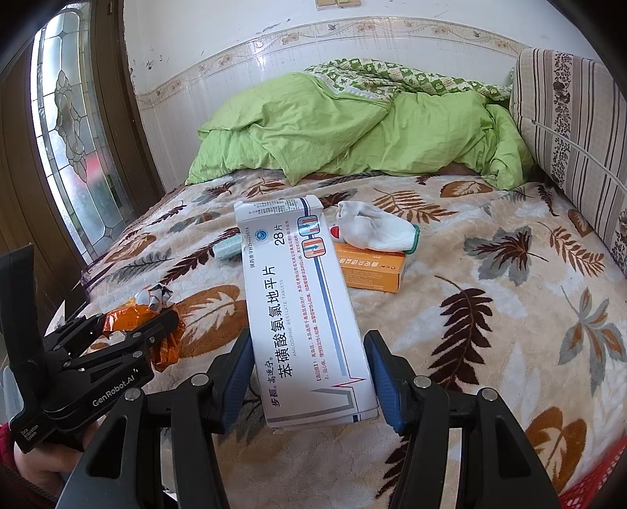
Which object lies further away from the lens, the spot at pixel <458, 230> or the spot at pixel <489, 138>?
spot at pixel <489, 138>

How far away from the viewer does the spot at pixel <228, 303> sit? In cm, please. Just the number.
26.9

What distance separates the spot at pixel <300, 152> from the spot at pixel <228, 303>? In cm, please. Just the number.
44.4

